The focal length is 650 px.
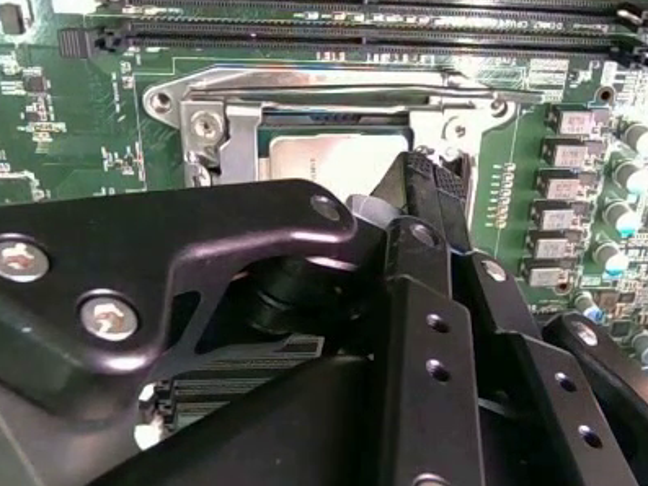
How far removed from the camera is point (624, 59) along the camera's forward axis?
0.549ft

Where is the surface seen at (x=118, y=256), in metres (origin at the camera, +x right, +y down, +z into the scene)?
(-0.026, 0.002, 0.084)

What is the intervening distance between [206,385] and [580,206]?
0.134 m

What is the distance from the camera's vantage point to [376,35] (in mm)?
169

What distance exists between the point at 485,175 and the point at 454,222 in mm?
54

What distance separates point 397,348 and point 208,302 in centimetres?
3.1

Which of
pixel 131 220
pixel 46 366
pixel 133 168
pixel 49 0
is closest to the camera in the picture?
pixel 46 366

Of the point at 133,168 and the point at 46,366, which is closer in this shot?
the point at 46,366

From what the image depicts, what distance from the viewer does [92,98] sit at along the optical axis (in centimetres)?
17.6

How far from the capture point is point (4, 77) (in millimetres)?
172

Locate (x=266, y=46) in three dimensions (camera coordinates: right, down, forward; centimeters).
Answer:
(-1.5, -5.2, 17.0)

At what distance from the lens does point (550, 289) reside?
214mm

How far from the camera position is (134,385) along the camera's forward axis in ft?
0.240

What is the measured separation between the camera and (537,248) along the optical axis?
0.198m

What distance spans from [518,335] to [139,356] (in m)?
0.060

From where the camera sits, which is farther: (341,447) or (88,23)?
(88,23)

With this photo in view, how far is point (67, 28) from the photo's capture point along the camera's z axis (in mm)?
153

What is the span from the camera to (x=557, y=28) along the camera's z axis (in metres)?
0.170

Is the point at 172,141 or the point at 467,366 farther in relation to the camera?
the point at 172,141

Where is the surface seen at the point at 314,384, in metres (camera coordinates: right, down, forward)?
(-0.001, 0.019, 0.086)

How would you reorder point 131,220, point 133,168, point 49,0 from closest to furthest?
point 131,220
point 49,0
point 133,168

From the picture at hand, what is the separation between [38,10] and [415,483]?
15.2 centimetres

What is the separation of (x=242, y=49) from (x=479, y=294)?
9.5cm
